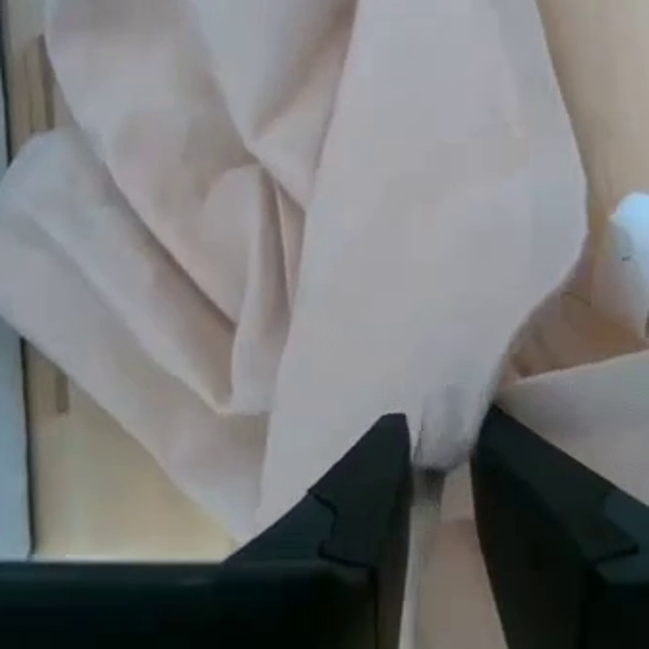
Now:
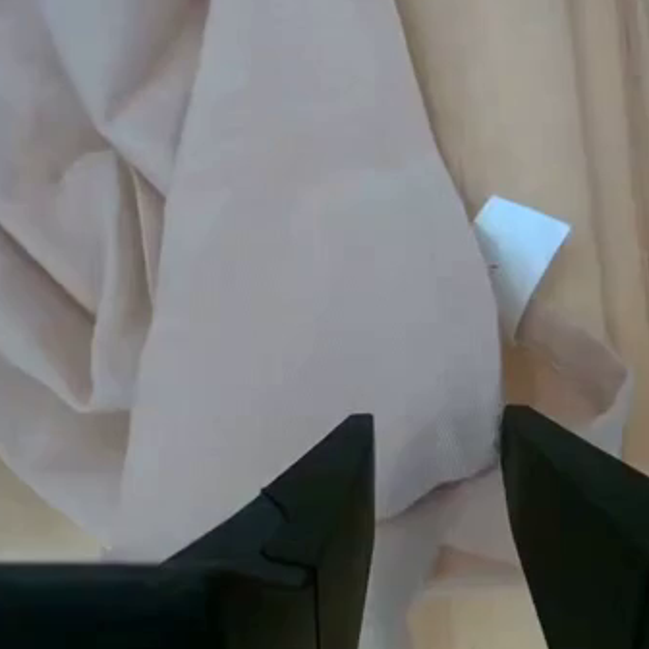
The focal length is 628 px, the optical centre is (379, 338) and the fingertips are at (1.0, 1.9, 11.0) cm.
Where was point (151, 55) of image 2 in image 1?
[297, 73]
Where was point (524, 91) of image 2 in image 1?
out of view
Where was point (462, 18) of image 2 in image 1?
[611, 15]
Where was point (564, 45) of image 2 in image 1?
out of view
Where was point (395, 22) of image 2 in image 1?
[535, 26]
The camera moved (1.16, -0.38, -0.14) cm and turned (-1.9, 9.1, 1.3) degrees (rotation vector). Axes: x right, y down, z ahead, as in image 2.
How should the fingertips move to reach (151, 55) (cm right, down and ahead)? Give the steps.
Match in image 1: (297, 73)
Lens distortion: small
Without the rotation = (297, 73) rotated by (1.9, -9.1, -1.3) degrees = (184, 41)
Disparity in x = 184 - 151 = 33 px
Pixels from centre = 184 - 379 = -195 px
Depth = (focal length * move right - pixels from centre * move ahead) / disparity = (628 * 1.16 - (-195) * (-0.14)) / 33 = (728.48 - 27.3) / 33 = 701.18 / 33 = 21.2 cm
Right of the camera ~ -7.8 cm
Down from the camera ~ -9.7 cm
Offset = (right, down, depth) - fingertips = (-7.8, -9.7, 21.2) - (1.0, 1.9, 11.0) = (-8.8, -11.6, 10.2) cm
If I closed now, would that point be between the fingertips? no
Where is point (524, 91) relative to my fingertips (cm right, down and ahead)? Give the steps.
Match in image 1: out of view, so can't triangulate
Depth by eye ~ 19.4 cm
Right of the camera = (x - centre x) * depth / focal length = (524 - 379) * 19.4 / 628 = 4.5 cm
Down from the camera = (y - centre y) * depth / focal length = (91 - 338) * 19.4 / 628 = -7.6 cm
Offset = (right, down, depth) - fingertips = (4.5, -7.6, 19.4) - (1.0, 1.9, 11.0) = (3.5, -9.5, 8.4) cm
If I closed now, would that point be between the fingertips? no
